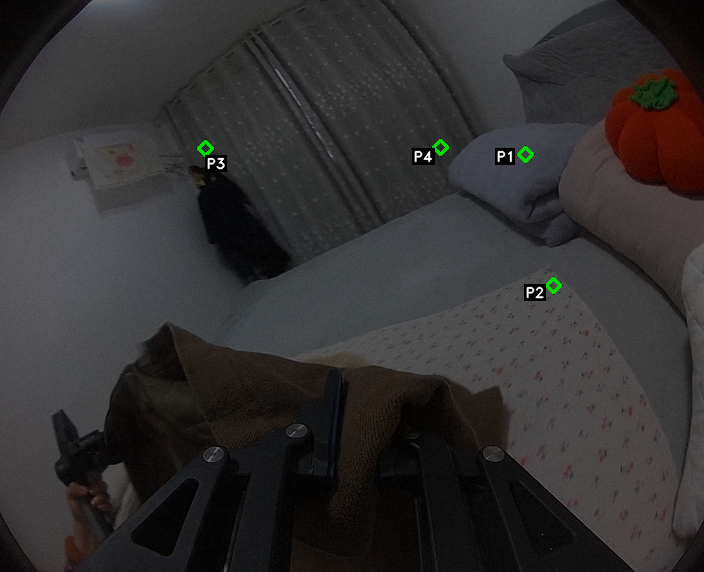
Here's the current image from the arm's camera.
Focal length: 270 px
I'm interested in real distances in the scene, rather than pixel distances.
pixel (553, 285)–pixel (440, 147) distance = 184 centimeters
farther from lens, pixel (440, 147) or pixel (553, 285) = pixel (440, 147)
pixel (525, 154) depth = 59 centimeters
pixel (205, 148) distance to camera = 198 centimeters
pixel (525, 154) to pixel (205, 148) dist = 259 centimeters
